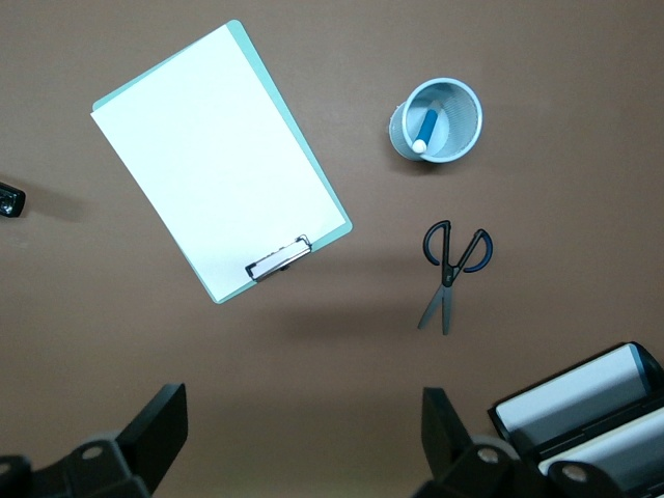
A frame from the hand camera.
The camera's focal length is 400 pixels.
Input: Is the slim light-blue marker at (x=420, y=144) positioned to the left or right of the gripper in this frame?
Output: Right, judging by the image.
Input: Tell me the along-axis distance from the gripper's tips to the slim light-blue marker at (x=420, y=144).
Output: It's 10.9in.
